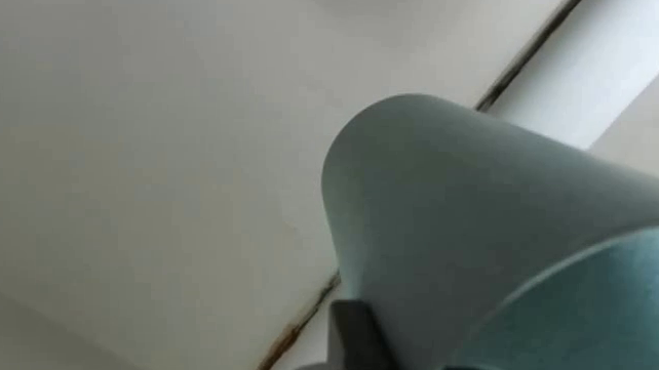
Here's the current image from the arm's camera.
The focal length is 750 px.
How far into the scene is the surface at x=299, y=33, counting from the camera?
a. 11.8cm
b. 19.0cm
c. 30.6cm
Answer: c
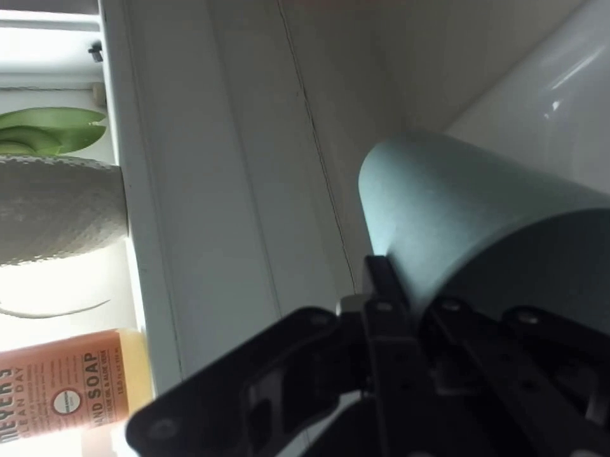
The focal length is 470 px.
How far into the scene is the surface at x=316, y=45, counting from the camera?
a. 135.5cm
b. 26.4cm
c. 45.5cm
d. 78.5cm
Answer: c
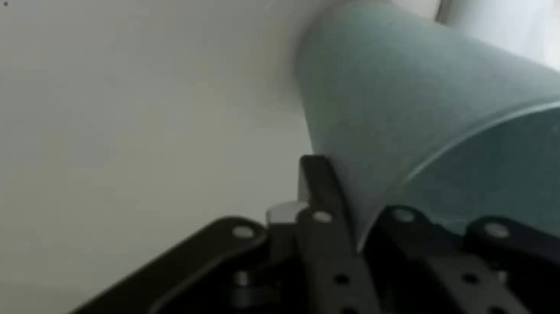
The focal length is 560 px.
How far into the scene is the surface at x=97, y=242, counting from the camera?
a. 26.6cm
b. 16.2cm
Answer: a
